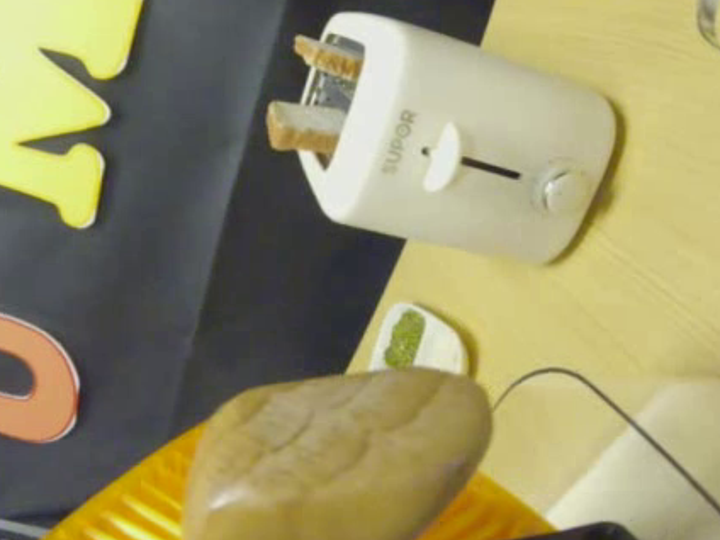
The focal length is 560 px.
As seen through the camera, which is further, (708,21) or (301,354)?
(301,354)

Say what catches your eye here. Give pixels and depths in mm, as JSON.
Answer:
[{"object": "wooden spoon", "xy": [331, 496], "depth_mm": 63}]

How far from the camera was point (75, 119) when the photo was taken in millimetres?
583

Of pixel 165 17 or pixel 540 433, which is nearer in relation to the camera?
pixel 540 433

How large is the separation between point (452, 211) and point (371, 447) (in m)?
0.25

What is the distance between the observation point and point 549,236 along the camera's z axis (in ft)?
1.11

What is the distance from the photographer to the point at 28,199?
62.4 cm

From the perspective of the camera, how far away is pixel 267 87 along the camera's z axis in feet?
1.94

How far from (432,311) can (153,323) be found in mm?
401

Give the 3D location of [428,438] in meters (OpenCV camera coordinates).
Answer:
(0.010, 0.026, 0.071)

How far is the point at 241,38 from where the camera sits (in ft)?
1.83

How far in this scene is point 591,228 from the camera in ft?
1.12

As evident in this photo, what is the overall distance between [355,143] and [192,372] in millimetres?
578

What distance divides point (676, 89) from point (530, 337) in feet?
0.70

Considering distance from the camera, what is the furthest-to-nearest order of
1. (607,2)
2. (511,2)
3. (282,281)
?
1. (282,281)
2. (511,2)
3. (607,2)

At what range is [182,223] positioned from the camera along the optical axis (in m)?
0.66

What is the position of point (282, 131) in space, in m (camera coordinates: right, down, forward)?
(-0.049, -0.101, 0.340)

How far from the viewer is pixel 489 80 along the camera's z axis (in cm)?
27.3
